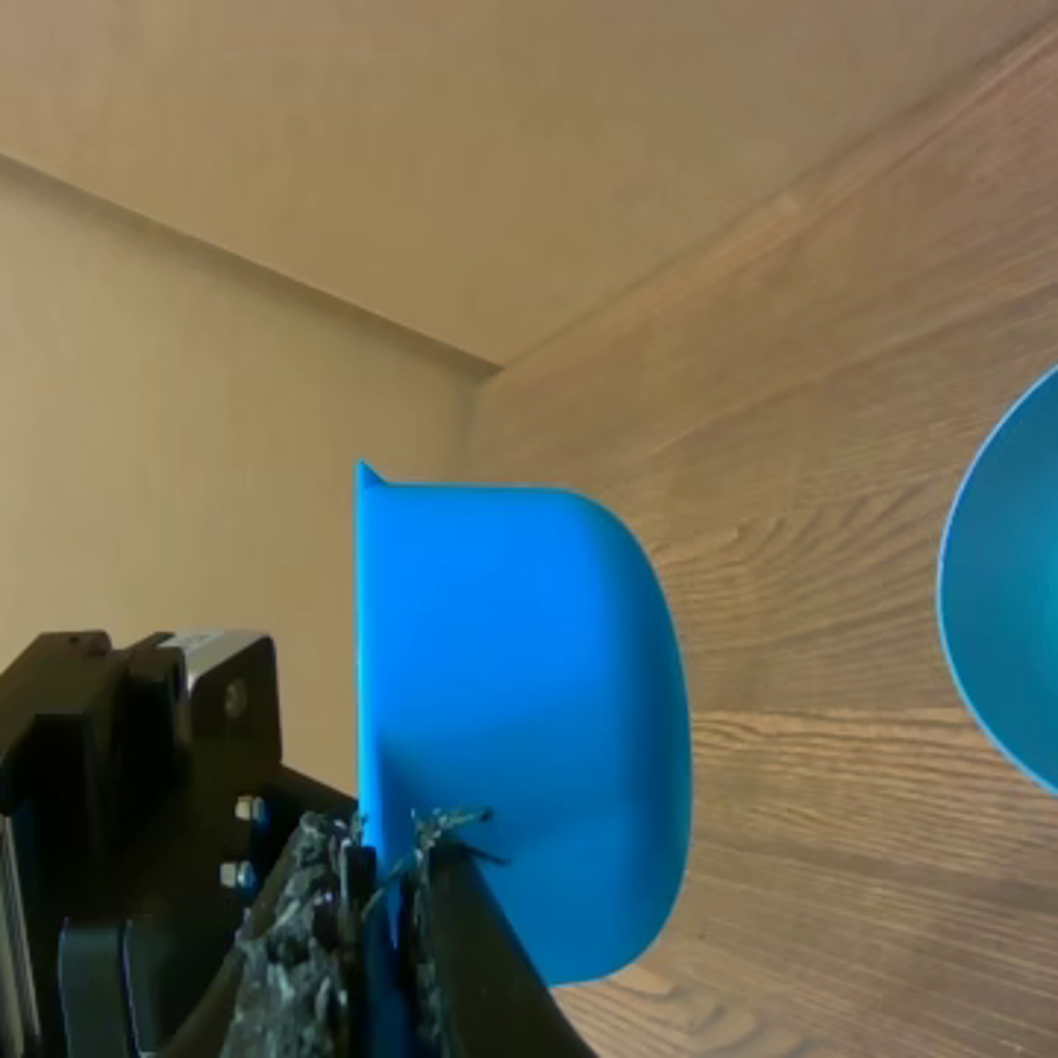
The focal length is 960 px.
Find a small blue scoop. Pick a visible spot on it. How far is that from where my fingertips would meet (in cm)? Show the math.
Where the fingertips would meet: at (401, 874), depth ≈ 9.5 cm
Small blue scoop: at (524, 724), depth ≈ 9.8 cm
Forward = object depth − fingertip depth = 9.8 − 9.5 = 0.3 cm
Right of the fingertips ≈ 1.3 cm
Down from the fingertips ≈ -1.4 cm
Distance = √(forward² + right² + down²) = √(0.3² + 1.3² + (-1.4)²) = 1.9 cm
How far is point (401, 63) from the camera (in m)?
0.641
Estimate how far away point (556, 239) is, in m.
0.791
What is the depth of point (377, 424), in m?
1.027
